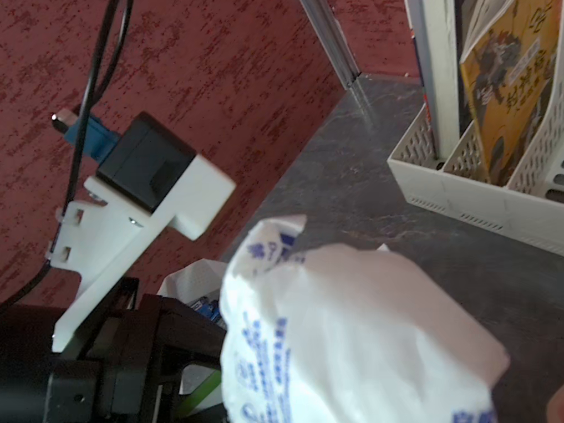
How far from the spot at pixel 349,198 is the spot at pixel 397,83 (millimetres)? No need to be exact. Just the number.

257

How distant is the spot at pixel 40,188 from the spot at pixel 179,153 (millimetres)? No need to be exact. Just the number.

521

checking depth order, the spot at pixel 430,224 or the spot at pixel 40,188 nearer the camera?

spot at pixel 430,224

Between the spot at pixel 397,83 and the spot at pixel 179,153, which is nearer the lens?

spot at pixel 179,153

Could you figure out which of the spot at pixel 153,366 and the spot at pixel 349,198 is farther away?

spot at pixel 349,198

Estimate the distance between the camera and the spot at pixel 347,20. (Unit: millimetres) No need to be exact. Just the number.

746

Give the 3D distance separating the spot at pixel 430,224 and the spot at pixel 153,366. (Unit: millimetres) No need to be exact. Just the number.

423

